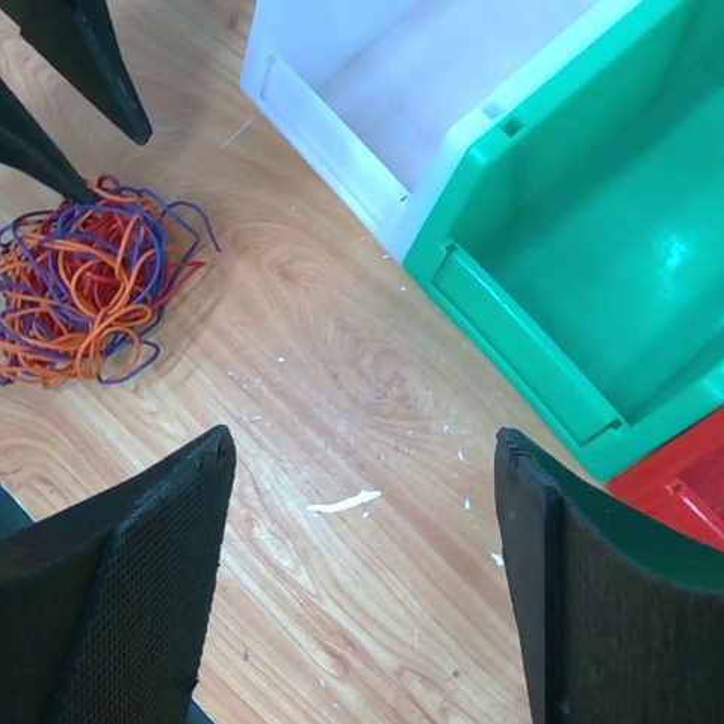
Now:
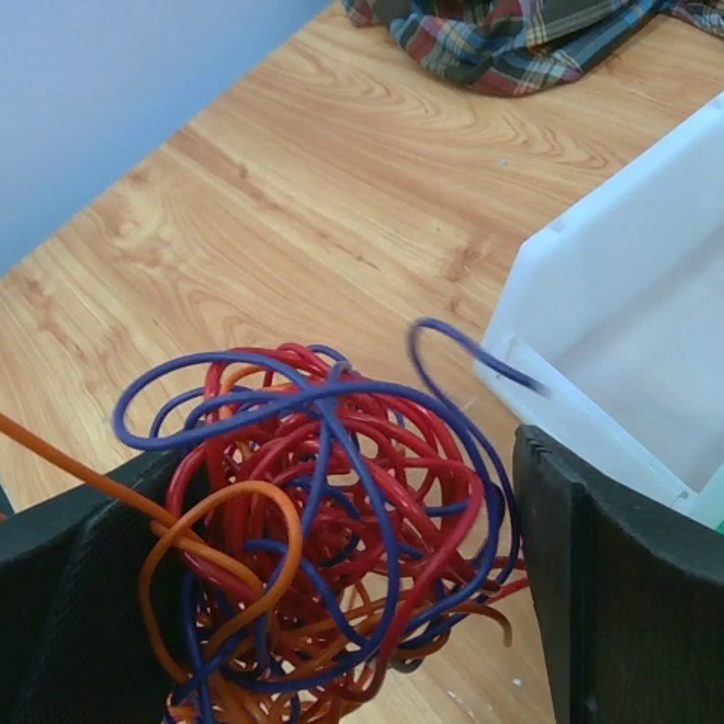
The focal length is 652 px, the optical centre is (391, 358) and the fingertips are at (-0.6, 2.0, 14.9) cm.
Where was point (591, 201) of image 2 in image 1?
out of view
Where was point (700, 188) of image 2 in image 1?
out of view
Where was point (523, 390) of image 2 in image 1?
[283, 110]
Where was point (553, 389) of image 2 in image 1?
[308, 108]
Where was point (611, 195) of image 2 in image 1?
out of view
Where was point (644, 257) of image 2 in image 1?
out of view
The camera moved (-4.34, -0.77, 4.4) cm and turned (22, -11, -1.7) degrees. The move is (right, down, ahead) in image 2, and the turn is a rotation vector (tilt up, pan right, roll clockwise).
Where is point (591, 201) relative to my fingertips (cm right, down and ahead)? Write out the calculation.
In image 1: out of view, so can't triangulate
Depth by eye ≈ 26.5 cm
Right of the camera = (x - centre x) · depth / focal length = (591 - 391) · 26.5 / 652 = 8.1 cm
Down from the camera = (y - centre y) · depth / focal length = (201 - 358) · 26.5 / 652 = -6.4 cm
From the fingertips = (right, down, depth) - fingertips = (8.1, -6.4, 26.5) - (-0.6, 2.0, 14.9) = (8.7, -8.4, 11.6) cm
Would the fingertips close on that exact spot? no
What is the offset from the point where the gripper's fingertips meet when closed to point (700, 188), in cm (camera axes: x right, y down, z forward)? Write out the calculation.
In image 1: out of view, so can't triangulate
Depth by eye ≈ 29.3 cm
Right of the camera = (x - centre x) · depth / focal length = (700 - 391) · 29.3 / 652 = 13.9 cm
Down from the camera = (y - centre y) · depth / focal length = (188 - 358) · 29.3 / 652 = -7.6 cm
From the fingertips = (right, down, depth) - fingertips = (13.9, -7.6, 29.3) - (-0.6, 2.0, 14.9) = (14.5, -9.6, 14.4) cm
Would the fingertips close on that exact spot? no
